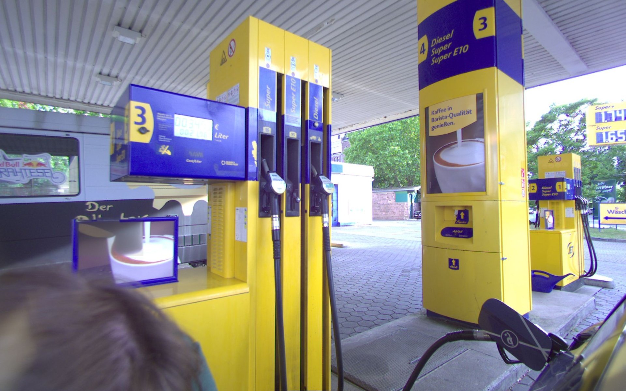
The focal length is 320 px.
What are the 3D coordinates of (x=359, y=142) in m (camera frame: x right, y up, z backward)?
(6.12, 5.68, -39.01)

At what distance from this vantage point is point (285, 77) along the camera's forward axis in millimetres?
1501

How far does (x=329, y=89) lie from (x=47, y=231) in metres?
4.34

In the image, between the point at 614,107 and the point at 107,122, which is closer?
the point at 107,122

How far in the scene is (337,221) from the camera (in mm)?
23479

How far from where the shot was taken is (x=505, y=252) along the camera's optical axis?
10735mm

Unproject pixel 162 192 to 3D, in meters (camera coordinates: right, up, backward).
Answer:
(-2.25, -0.01, -4.99)

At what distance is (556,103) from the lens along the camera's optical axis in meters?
23.5

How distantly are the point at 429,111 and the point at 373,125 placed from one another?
31.4 feet

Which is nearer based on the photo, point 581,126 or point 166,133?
point 166,133

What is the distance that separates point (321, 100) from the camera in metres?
2.03

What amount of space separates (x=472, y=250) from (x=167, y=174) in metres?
11.5

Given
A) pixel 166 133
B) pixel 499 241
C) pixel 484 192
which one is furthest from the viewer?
pixel 499 241

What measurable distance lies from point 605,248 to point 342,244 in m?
10.6

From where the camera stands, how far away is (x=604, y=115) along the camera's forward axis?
16405 mm

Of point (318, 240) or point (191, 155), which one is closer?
point (191, 155)

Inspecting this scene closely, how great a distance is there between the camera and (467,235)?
17.1m

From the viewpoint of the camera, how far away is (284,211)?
20.4 m

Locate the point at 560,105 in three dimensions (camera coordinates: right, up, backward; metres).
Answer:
(17.55, 5.76, -22.53)

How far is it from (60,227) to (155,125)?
12.7 feet

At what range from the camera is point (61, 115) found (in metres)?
4.41

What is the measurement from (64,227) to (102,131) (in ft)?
4.46

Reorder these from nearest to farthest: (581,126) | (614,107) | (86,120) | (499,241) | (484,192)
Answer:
(484,192) → (86,120) → (499,241) → (614,107) → (581,126)
